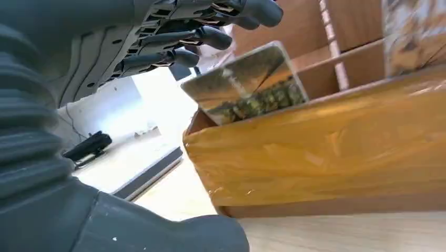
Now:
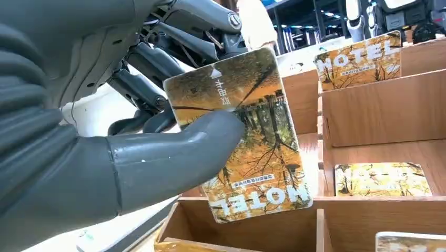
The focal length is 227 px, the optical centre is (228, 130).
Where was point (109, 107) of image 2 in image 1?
[102, 102]
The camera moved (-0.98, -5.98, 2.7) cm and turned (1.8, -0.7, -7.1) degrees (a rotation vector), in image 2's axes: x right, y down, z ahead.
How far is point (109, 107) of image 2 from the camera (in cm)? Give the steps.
Match in image 1: (102, 102)
Lens distortion: small
With the camera's turn undone = (102, 102) rotated by (-1.8, 0.7, 7.1) degrees = (110, 94)
Parallax in y = 94 − 107 = -13 px
Pixels from centre = 94 − 130 = -36 px
Depth = (focal length × move down − pixels from centre × move ahead) / parallax = (227 × (-5.98) − (-36) × 2.7) / (-13) = (-1357.46 − (-97.2)) / (-13) = -1260.26 / (-13) = 96.9 cm
